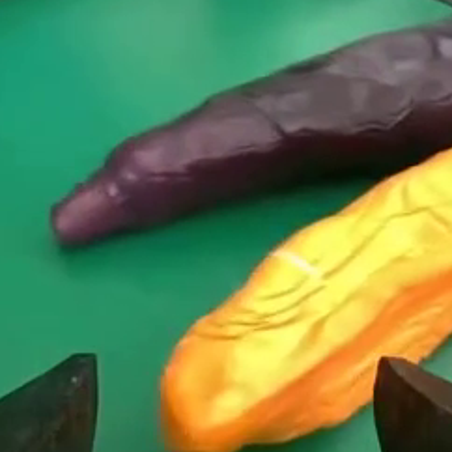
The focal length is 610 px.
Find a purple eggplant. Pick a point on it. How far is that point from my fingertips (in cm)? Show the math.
Where the fingertips would meet: at (240, 375), depth ≈ 11.0 cm
Purple eggplant: at (329, 105), depth ≈ 15.9 cm
Ahead = object depth - fingertip depth = 15.9 - 11.0 = 4.9 cm
Right of the fingertips ≈ 2.8 cm
Down from the fingertips ≈ -6.2 cm
Distance = √(ahead² + right² + down²) = √(4.9² + 2.8² + (-6.2)²) = 8.4 cm
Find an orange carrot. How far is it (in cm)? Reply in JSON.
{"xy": [385, 292], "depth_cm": 12.3}
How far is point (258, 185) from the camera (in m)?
0.167
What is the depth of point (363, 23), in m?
0.251
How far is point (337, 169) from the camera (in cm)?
17.1
